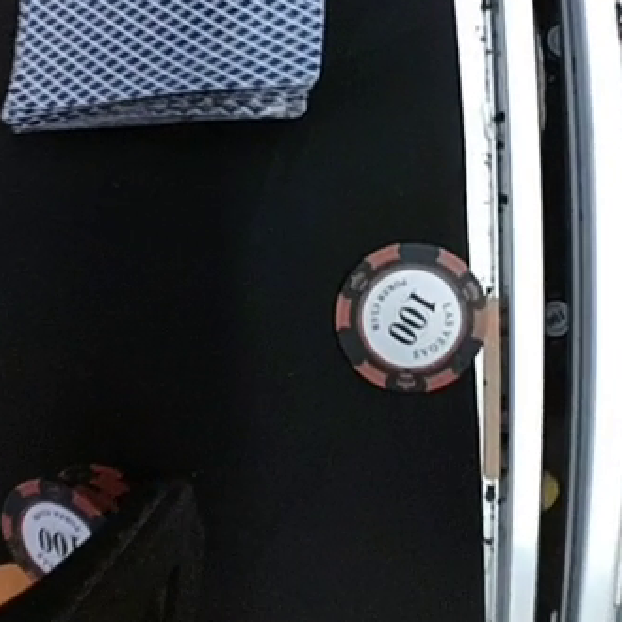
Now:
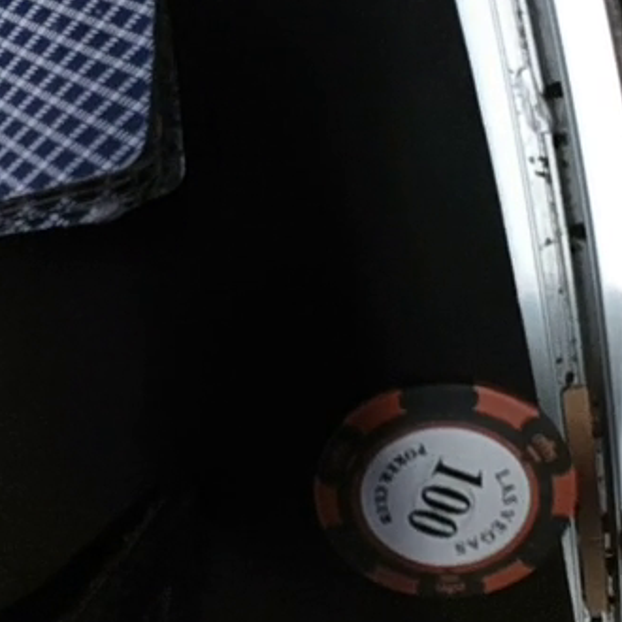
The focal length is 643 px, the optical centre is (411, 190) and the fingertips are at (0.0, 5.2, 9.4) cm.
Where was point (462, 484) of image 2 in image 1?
[423, 309]
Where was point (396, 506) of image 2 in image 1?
[383, 318]
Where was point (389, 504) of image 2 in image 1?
[379, 316]
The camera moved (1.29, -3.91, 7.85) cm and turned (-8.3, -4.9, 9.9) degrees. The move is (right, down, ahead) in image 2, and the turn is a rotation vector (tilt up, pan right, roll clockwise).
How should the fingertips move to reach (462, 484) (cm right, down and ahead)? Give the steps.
In image 1: (423, 309)
Lens distortion: significant, but it mostly cancels in the depth
With the camera's turn undone = (423, 309) rotated by (8.3, 4.9, -9.9) degrees = (490, 207)
Disparity in y = 207 - 484 = -277 px
Pixels from centre = 207 - 190 = 17 px
Depth = (focal length × move down - pixels from centre × move ahead) / disparity = (643 × (-3.91) - 17 × 7.85) / (-277) = (-2514.13 - 133.45) / (-277) = -2647.58 / (-277) = 9.6 cm
Right of the camera ≈ 0.8 cm
Down from the camera ≈ 4.7 cm
Offset = (right, down, depth) - fingertips = (0.8, 4.7, 9.6) - (0.0, 5.2, 9.4) = (0.8, -0.5, 0.2) cm
If I closed now, would that point be between the fingertips? yes
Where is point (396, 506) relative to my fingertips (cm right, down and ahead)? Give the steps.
In image 1: (383, 318)
Lens distortion: significant, but it mostly cancels in the depth
With the camera's turn undone = (383, 318) rotated by (8.3, 4.9, -9.9) degrees = (452, 222)
Disparity in y = 222 - 506 = -284 px
Pixels from centre = 222 - 190 = 32 px
Depth = (focal length × move down - pixels from centre × move ahead) / disparity = (643 × (-3.91) - 32 × 7.85) / (-284) = (-2514.13 - 251.2) / (-284) = -2765.33 / (-284) = 9.7 cm
Right of the camera ≈ -0.2 cm
Down from the camera ≈ 5.2 cm
Offset = (right, down, depth) - fingertips = (-0.2, 5.2, 9.7) - (0.0, 5.2, 9.4) = (-0.2, 0.0, 0.3) cm
If I closed now, would that point be between the fingertips? yes
